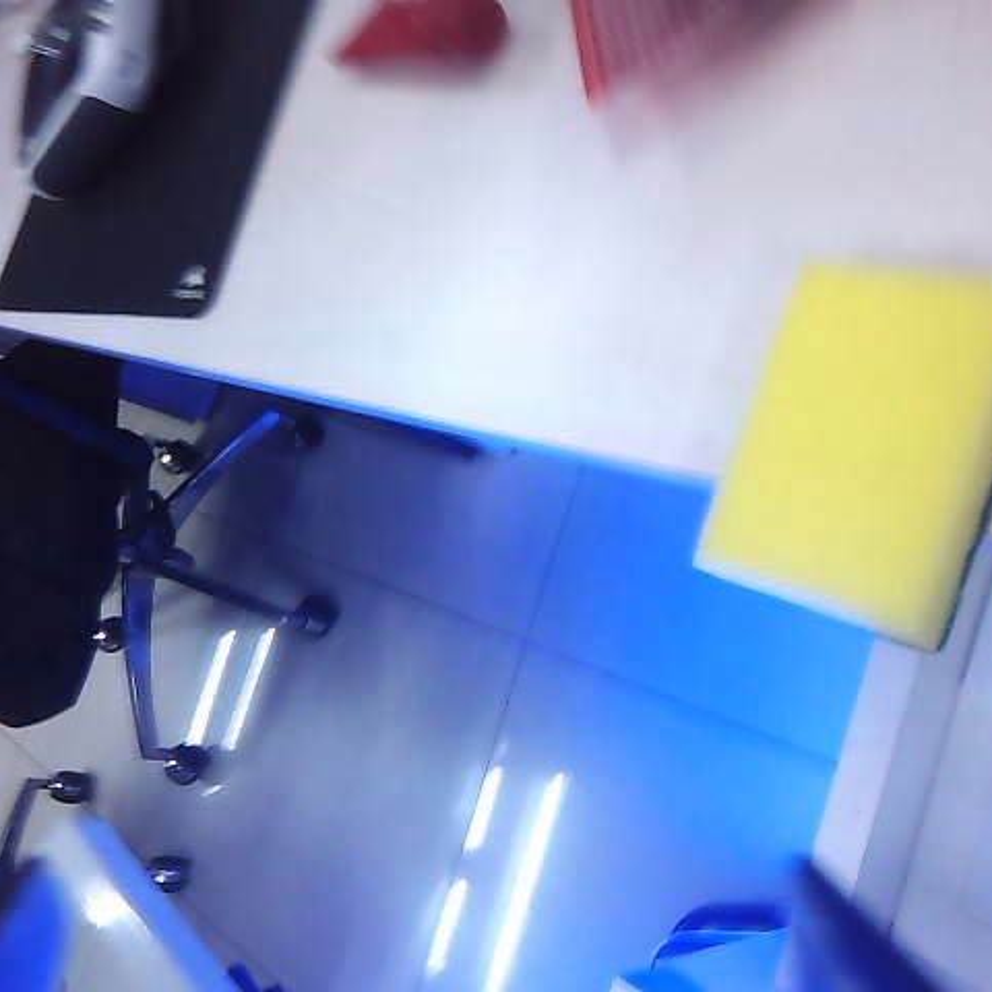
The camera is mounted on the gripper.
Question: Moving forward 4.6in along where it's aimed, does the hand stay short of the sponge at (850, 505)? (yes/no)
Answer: Yes

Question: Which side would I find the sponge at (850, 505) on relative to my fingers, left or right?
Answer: right

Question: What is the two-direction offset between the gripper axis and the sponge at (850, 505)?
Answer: Right: 4.0in, down: 2.3in

